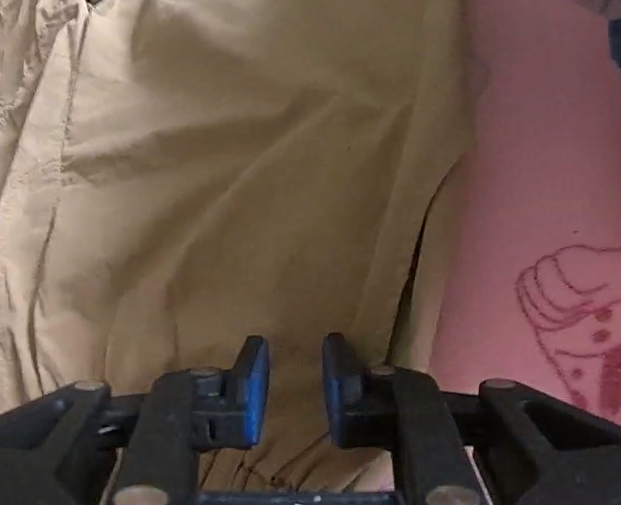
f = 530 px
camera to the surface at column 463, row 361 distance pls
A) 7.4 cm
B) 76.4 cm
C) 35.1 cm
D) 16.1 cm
D
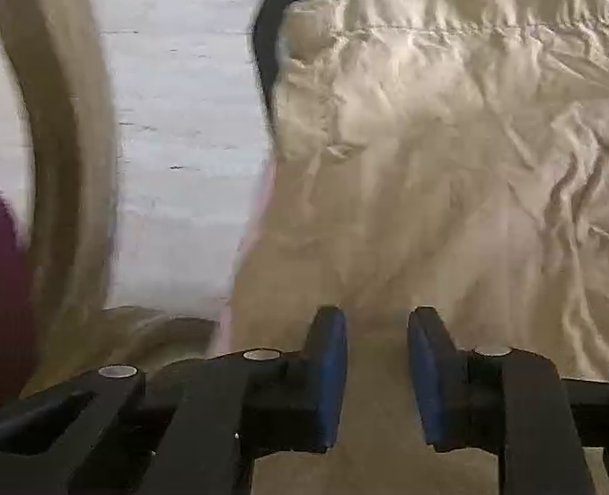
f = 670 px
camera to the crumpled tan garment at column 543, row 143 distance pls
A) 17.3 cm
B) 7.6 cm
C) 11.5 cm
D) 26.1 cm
A
